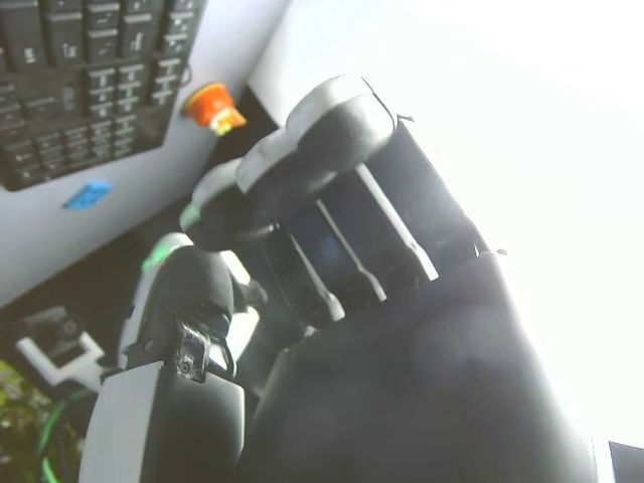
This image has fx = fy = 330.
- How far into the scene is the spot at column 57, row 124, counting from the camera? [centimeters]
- I'd estimate 22.9cm.
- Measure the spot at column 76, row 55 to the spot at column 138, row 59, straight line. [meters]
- Straight line: 0.039m.
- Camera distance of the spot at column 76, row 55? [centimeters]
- 18.7cm, roughly.
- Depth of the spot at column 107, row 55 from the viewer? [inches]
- The depth is 7.9in.
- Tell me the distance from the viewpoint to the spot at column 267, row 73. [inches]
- 17.2in or so.
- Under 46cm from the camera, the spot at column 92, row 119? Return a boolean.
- true
